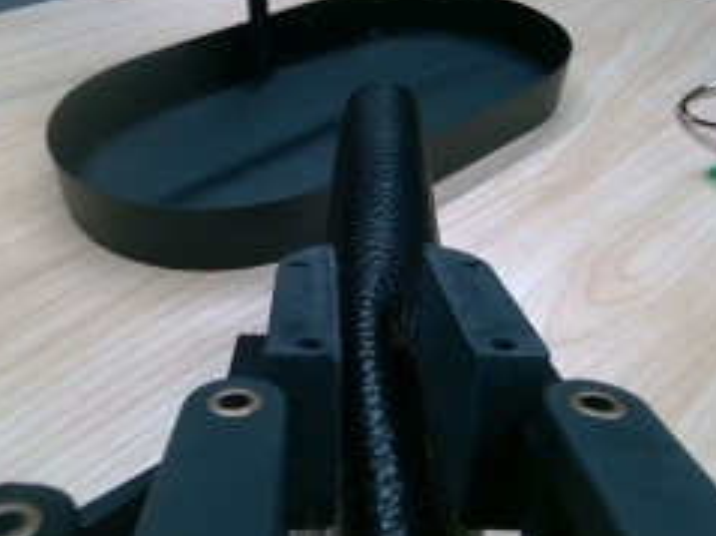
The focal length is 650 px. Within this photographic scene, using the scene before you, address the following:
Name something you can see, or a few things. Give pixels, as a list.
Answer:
- case (384, 163)

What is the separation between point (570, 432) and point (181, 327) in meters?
0.19

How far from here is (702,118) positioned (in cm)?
36.6

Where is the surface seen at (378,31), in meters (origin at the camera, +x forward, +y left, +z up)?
(0.440, -0.013, 0.160)

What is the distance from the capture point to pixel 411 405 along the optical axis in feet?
0.32

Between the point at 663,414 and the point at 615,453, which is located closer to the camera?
the point at 615,453

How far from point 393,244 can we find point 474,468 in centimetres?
6.9

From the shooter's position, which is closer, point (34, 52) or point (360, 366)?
point (360, 366)

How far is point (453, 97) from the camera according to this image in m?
0.38

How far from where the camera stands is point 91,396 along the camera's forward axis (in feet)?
0.68

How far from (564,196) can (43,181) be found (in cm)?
24.4

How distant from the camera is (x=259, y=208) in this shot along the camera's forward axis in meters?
0.24

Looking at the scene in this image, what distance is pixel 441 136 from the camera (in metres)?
0.29

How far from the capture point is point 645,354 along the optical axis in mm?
232

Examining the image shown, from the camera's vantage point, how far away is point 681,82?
40.0 cm

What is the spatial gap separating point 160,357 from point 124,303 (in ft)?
0.10

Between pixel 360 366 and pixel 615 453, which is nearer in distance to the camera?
pixel 615 453

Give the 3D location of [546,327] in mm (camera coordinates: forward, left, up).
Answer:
(240, -68, -22)
